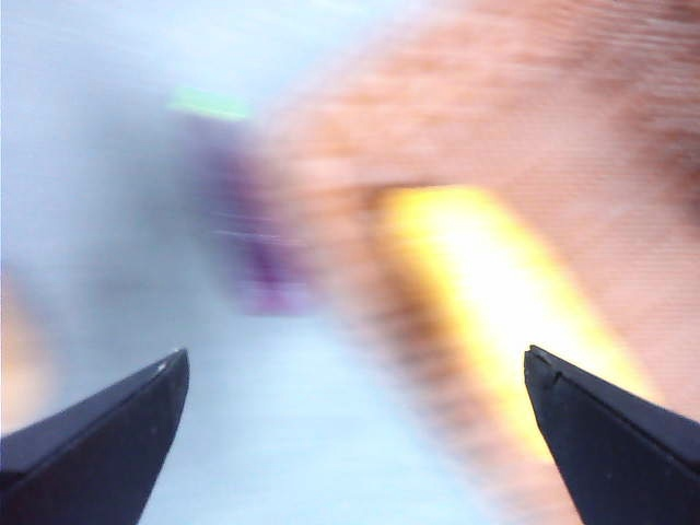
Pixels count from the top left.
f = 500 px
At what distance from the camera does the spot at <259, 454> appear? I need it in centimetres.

Approximately 30.2 centimetres.

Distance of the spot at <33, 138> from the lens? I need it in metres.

Approximately 0.328 metres.

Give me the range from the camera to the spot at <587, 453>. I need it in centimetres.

Around 10.2 centimetres.

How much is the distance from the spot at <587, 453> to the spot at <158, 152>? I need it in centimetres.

roughly 33.2 centimetres

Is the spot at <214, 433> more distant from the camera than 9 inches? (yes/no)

Yes.

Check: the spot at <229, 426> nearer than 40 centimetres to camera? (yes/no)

Yes.

